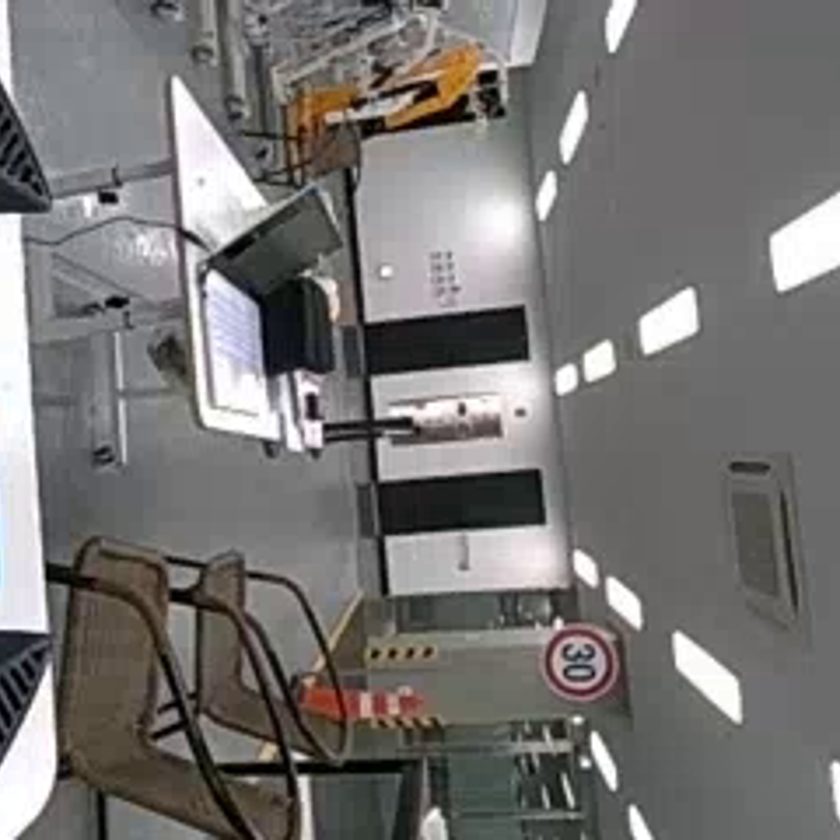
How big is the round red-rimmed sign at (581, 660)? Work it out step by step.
Actual span: about 46.7 cm
Opposite edges: (581, 628), (581, 701)
Span in the image = 701 - 628 = 73 px
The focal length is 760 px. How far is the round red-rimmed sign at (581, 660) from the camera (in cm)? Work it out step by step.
Distance = focal length * actual span / span in the image = 760 * 46.7 / 73 = 486.2 cm
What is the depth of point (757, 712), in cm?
437.8
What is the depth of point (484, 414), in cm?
890.7
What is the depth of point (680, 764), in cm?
602.5
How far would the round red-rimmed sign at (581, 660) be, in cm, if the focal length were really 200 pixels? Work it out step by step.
Distance = focal length * actual span / span in the image = 200 * 46.7 / 73 = 127.9 cm
